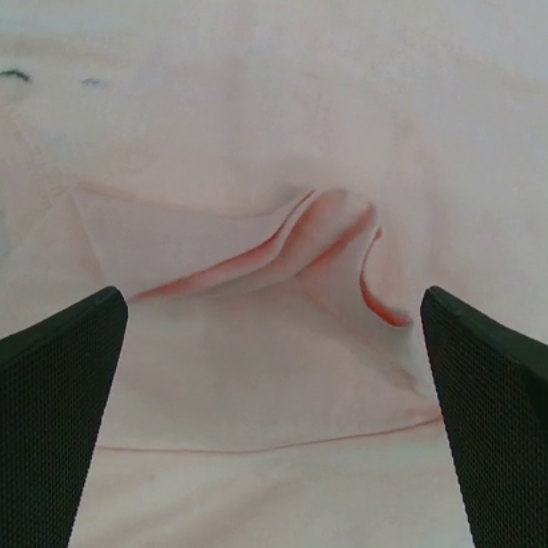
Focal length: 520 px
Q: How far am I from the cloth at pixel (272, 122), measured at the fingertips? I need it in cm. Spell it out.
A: Ten centimetres
